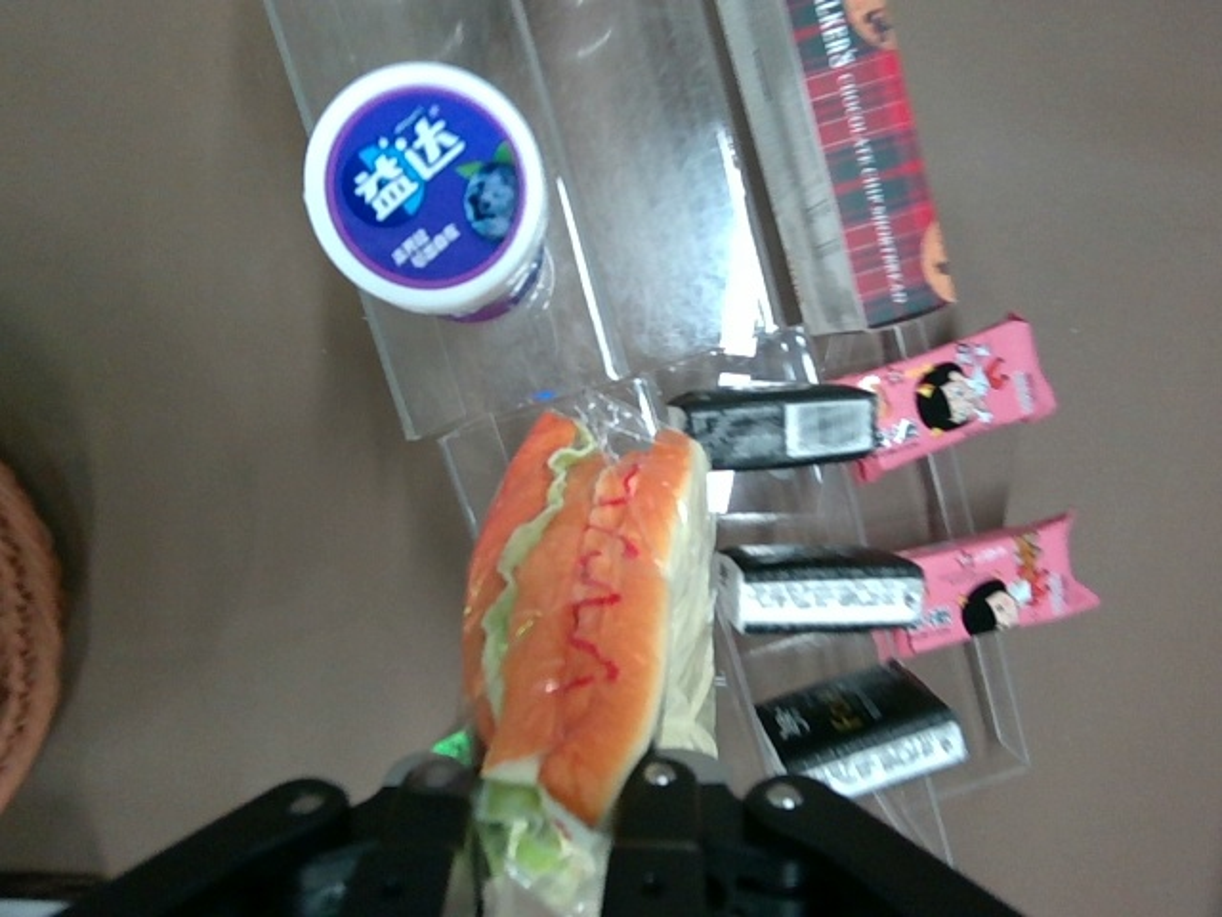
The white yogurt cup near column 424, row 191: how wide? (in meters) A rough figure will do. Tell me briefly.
It's about 0.05 meters across.
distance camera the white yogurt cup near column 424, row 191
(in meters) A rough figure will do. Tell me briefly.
Approximately 0.17 meters.
